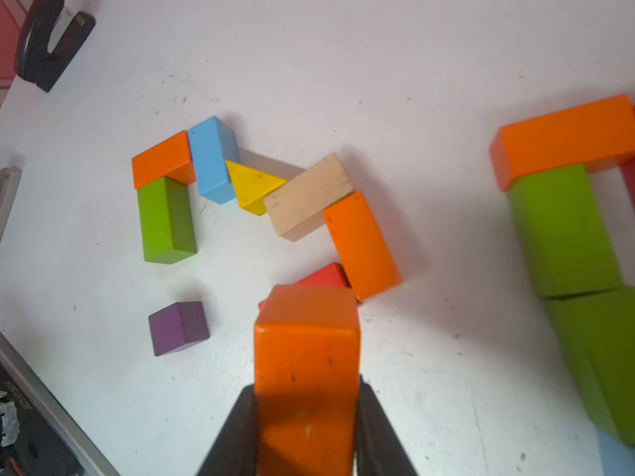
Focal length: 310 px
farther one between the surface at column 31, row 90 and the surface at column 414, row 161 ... the surface at column 31, row 90
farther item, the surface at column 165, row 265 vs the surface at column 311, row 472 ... the surface at column 165, row 265
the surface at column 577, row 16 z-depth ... 8.0 inches
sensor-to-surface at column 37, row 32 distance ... 13.2 inches
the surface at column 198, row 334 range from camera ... 9.4 inches
